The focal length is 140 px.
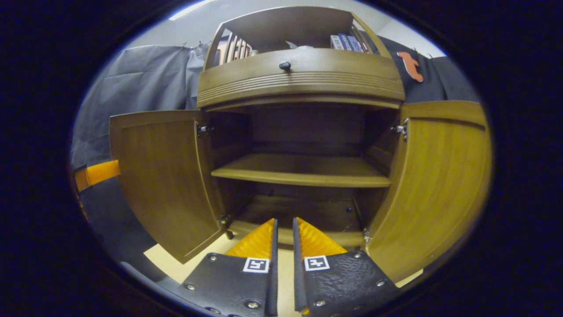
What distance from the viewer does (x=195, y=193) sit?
14.57 inches

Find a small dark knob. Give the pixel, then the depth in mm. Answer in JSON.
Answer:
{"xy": [285, 66], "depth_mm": 256}

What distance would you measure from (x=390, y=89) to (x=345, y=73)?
0.118 meters

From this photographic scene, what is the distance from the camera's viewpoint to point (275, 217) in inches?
23.08

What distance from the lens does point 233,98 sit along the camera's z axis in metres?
0.322

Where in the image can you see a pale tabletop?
[169,259]

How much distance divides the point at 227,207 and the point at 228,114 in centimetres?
42.4

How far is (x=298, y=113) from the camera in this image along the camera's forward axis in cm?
63.2

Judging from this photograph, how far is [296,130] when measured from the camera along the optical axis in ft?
2.165

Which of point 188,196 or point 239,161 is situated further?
point 239,161

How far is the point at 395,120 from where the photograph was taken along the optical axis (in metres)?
0.267

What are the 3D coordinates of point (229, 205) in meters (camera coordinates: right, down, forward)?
(-0.222, 0.211, 0.543)

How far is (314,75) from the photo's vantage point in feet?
0.850

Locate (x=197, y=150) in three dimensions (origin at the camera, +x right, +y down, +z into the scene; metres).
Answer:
(-0.252, -0.037, 0.367)

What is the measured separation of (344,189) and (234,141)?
62.4 cm

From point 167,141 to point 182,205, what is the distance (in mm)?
204

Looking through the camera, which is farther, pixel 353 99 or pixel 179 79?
pixel 179 79

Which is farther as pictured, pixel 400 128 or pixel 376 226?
pixel 376 226

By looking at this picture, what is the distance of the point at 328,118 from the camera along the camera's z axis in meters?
0.609
